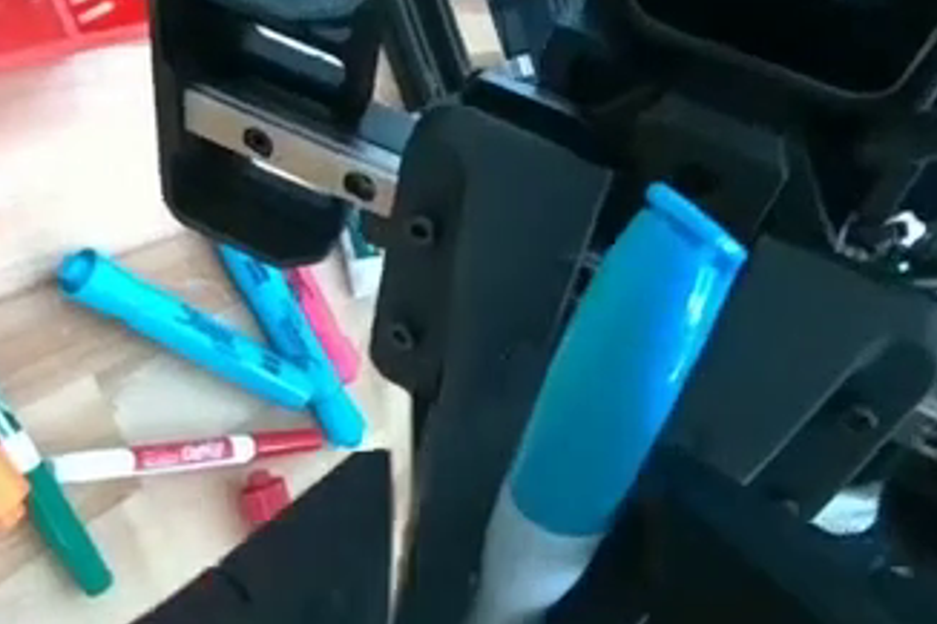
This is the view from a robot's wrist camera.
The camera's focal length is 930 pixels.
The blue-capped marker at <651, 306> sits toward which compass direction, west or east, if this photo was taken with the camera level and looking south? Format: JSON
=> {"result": "west"}
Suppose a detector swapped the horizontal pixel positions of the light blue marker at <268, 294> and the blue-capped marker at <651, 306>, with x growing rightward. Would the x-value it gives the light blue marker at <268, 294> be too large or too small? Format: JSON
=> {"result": "too large"}
